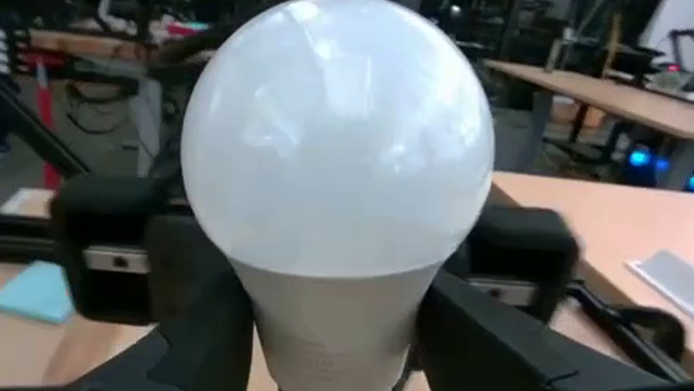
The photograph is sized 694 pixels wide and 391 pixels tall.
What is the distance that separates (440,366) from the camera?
0.092m

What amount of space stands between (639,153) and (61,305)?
139.68 inches

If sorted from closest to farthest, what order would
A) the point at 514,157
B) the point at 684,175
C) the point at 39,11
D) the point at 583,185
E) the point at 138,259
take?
the point at 138,259 < the point at 583,185 < the point at 39,11 < the point at 684,175 < the point at 514,157

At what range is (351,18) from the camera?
7.2cm

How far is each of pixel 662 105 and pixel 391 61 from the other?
3218mm

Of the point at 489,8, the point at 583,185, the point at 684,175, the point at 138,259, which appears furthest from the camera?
the point at 489,8

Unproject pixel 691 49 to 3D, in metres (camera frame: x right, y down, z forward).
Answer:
(2.332, -0.990, 3.514)

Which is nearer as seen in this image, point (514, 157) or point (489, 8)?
point (514, 157)

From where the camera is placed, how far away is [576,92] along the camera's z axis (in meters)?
2.852

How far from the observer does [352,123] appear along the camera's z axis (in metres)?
0.068

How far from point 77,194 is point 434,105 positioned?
136 millimetres

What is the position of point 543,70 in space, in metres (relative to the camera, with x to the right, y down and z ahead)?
(1.332, -0.853, 3.441)

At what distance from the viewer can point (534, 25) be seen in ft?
13.228

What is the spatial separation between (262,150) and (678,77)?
388.2 centimetres

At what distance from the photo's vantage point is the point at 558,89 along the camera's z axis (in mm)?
2923

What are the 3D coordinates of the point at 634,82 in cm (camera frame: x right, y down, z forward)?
(199.2, -79.0, 356.9)

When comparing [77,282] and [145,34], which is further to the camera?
[145,34]

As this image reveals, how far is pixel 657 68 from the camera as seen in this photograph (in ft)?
11.615

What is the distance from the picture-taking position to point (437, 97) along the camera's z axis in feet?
0.236

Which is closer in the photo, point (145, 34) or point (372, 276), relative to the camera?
point (372, 276)

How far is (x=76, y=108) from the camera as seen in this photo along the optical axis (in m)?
2.000

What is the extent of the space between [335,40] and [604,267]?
743mm

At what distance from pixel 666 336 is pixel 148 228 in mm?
587
